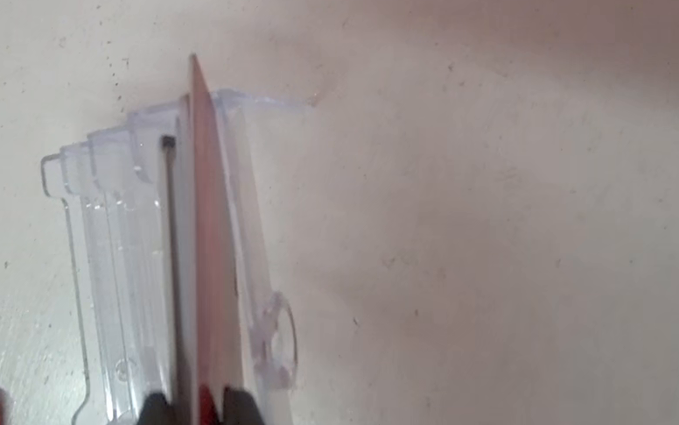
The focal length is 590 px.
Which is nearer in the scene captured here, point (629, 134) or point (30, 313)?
point (629, 134)

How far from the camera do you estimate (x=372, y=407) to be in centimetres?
21.8

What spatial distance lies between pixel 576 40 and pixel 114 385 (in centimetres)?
19.9

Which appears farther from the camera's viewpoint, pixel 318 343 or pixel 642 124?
pixel 318 343

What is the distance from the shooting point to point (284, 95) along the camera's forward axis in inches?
8.26

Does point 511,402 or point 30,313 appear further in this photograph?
point 30,313

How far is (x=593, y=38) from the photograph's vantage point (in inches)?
7.63

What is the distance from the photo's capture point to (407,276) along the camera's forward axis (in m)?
0.211

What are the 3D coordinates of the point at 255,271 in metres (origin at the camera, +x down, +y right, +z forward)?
(0.019, -0.032, 0.218)

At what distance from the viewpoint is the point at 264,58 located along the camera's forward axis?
0.209 metres

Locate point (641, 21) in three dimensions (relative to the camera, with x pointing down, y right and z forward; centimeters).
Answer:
(-5.4, 8.5, 19.2)

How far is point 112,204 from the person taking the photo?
22.5 centimetres

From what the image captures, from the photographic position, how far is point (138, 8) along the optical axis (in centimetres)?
21.4

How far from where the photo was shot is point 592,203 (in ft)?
0.657

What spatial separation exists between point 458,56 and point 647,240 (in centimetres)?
7.0

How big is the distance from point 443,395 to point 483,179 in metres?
0.065

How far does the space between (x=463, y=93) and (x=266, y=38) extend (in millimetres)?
68

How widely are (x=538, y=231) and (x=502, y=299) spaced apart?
0.073 ft

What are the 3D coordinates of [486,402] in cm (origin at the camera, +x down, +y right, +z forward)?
(5.2, 4.1, 21.2)

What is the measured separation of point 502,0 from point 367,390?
126 millimetres

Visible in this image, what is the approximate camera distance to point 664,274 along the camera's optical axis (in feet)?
0.657
